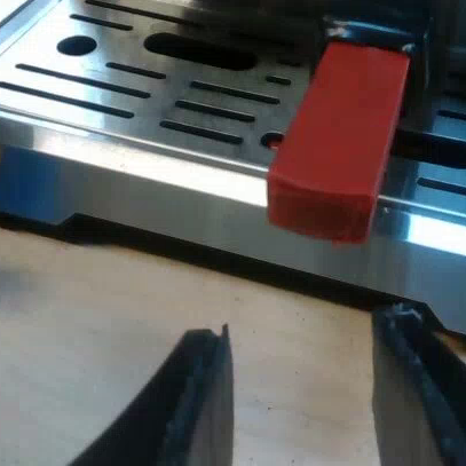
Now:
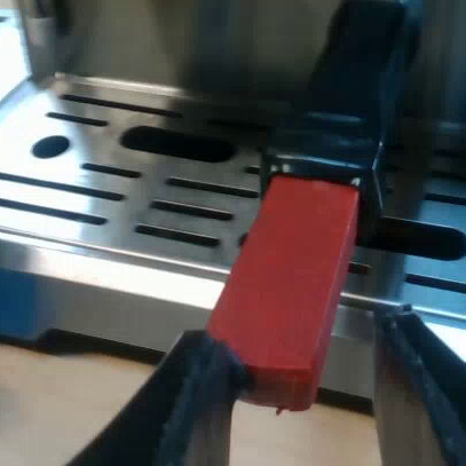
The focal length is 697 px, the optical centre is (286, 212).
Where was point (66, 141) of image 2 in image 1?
[93, 42]
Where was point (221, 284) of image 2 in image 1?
[246, 176]
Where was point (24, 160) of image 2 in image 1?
[52, 56]
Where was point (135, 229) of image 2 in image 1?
[161, 124]
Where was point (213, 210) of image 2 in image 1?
[236, 112]
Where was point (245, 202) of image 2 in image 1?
[267, 107]
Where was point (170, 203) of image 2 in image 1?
[194, 103]
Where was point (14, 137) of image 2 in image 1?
[41, 35]
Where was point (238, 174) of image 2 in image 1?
[260, 82]
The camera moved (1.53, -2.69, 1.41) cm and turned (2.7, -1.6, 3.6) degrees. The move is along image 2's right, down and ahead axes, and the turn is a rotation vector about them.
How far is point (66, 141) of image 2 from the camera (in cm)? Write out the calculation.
Match in image 1: (93, 42)
Lens distortion: small
Corrected for the turn = (93, 42) rotated by (-2.7, 1.6, -3.6) degrees = (107, 89)
Shift in y = 89 - 141 = -52 px
Pixels from centre = 89 - 212 = -123 px
Depth = (focal length * move down - pixels from centre * move ahead) / shift = (697 * (-2.69) - (-123) * 1.41) / (-52) = (-1874.93 - (-173.43)) / (-52) = -1701.5 / (-52) = 32.7 cm
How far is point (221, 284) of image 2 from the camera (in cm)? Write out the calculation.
Match in image 1: (246, 176)
Lens distortion: small
Corrected for the turn = (246, 176) rotated by (-2.7, 1.6, -3.6) degrees = (264, 211)
Shift in y = 211 - 284 = -73 px
Pixels from centre = 211 - 212 = -1 px
Depth = (focal length * move down - pixels from centre * move ahead) / shift = (697 * (-2.69) - (-1) * 1.41) / (-73) = (-1874.93 - (-1.41)) / (-73) = -1873.52 / (-73) = 25.7 cm
